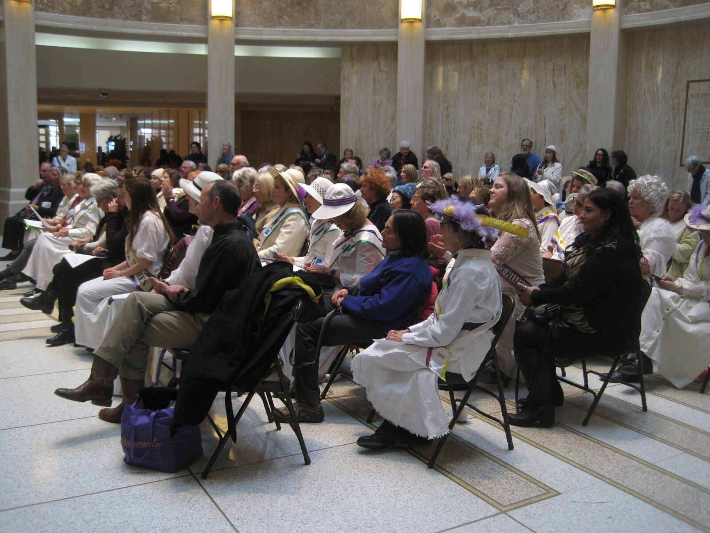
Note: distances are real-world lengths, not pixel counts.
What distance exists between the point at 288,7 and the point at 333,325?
11982 millimetres

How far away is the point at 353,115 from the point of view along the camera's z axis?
14.6m

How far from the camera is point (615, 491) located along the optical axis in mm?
3141

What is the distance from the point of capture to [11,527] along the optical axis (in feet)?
8.96

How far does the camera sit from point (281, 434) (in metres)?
3.78

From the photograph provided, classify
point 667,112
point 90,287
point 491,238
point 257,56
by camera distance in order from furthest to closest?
point 257,56 → point 667,112 → point 90,287 → point 491,238

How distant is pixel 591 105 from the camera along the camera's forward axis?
41.4 ft

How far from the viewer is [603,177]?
1184 centimetres

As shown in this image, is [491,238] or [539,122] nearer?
[491,238]

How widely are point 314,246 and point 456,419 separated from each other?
1.98 meters

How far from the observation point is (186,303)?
3584mm

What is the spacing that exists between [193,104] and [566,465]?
20322 millimetres

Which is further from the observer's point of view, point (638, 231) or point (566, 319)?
point (638, 231)

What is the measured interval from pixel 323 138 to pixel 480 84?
9973mm

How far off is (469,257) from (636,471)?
4.64 ft

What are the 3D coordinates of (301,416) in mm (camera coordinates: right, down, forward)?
(-328, 918, 3951)

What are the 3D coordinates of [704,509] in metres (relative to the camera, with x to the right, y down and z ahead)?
(1.63, 1.13, 3.00)

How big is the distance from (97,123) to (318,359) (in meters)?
26.6

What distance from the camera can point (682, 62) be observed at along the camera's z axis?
12.0 metres

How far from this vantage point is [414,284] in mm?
3785

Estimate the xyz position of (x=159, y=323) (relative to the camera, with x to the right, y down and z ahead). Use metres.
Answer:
(-1.09, 0.32, 3.61)

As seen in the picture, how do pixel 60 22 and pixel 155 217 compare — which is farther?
pixel 60 22

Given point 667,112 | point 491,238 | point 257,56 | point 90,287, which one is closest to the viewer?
point 491,238
